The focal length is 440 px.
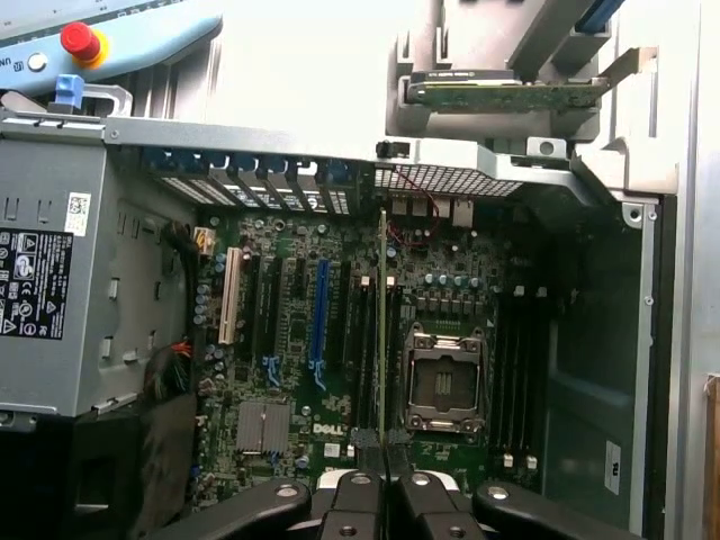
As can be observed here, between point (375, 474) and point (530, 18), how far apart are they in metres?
0.476

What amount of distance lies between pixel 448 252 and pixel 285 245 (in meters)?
0.150

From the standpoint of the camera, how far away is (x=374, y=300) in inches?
15.80

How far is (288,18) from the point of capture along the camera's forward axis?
1.451 ft

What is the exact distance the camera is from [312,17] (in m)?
0.442

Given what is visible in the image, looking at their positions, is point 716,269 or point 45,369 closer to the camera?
point 45,369

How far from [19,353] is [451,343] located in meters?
0.314

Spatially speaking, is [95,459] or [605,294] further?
[605,294]

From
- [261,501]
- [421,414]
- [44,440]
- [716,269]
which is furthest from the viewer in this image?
[716,269]

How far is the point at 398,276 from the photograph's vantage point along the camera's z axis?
15.91 inches

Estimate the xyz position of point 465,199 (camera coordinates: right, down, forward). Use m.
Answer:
(0.090, -0.064, 0.377)

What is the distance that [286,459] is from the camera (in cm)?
39.4

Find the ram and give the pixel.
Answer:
(383, 326)

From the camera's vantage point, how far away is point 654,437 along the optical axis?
0.815 feet

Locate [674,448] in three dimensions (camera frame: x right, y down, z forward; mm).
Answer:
(177, 97, 245)

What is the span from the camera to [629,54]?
32.0 centimetres

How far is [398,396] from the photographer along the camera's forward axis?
39.5 cm

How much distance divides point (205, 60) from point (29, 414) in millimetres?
350
